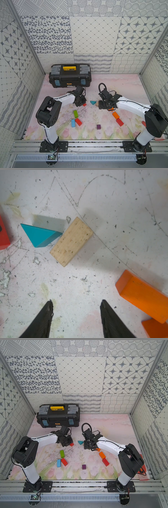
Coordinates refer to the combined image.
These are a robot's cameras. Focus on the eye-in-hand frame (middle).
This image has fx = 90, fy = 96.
<question>How far forward is the orange brick at (145, 295), measured from the fingertips along where the gripper points?</question>
<answer>19 mm.</answer>
<question>How far should you strafe to line up with the teal triangle at (39, 235)?</question>
<answer>51 mm left.</answer>
<question>To point the jaws dead-on at the plain-wood brick at (72, 241), how much should they move horizontally and vertically in the gripper's frame?</question>
<answer>6 mm left / 45 mm up.</answer>
<question>Is the orange brick at (145, 295) located at the right of the gripper, in this picture? (Y/N)</question>
<answer>Y.</answer>
<question>you need to point at the teal triangle at (39, 235) - up or down in your camera picture?</question>
<answer>Up.</answer>
